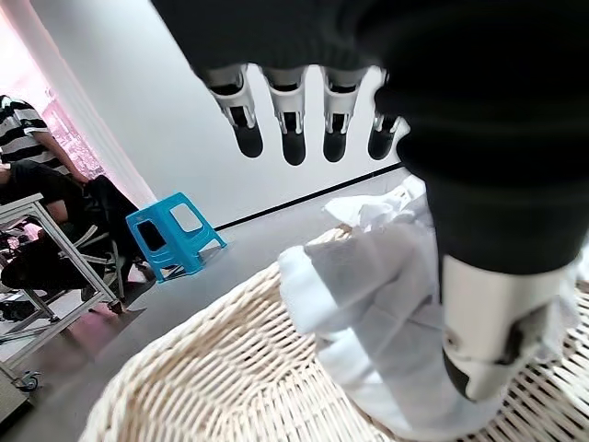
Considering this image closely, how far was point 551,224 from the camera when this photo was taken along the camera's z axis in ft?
0.17

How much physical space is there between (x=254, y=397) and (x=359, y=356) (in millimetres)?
100

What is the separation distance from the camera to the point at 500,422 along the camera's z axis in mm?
145

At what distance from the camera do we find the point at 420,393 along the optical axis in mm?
141

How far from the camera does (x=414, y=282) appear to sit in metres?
0.15

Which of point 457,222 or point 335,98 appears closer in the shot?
point 457,222

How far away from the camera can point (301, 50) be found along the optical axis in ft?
0.22

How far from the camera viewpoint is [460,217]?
0.196 feet

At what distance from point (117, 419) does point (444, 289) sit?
199 mm

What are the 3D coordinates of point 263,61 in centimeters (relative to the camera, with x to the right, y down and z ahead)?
(-0.9, -4.5, 7.4)

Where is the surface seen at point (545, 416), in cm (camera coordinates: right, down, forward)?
(11.9, 8.7, 13.9)

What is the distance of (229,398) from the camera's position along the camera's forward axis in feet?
0.68

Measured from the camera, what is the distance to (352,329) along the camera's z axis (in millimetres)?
158

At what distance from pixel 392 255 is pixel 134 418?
184 mm

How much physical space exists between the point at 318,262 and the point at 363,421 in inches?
3.80

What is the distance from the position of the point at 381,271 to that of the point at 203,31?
12.7 cm

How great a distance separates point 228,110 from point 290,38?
0.269 ft

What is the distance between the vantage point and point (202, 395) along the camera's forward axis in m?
0.20

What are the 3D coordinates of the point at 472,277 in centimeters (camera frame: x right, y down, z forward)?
(3.9, 0.9, 6.6)

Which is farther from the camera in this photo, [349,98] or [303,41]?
[349,98]

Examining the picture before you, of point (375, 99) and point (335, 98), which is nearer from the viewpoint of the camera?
point (375, 99)
